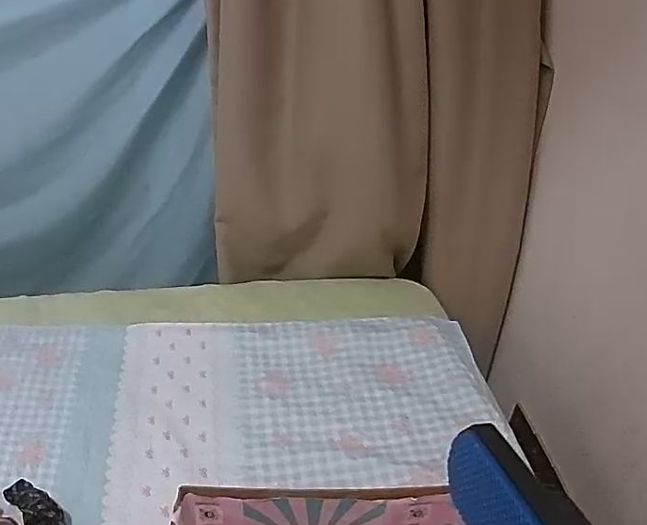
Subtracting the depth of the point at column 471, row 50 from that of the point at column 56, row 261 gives 281 millimeters.
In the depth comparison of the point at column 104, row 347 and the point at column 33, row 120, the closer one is the point at column 104, row 347.
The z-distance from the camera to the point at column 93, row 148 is 1085 millimeters.
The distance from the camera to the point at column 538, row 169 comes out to 961 millimeters.
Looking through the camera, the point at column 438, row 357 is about 886 millimeters away.
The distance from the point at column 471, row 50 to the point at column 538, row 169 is 232 millimeters.
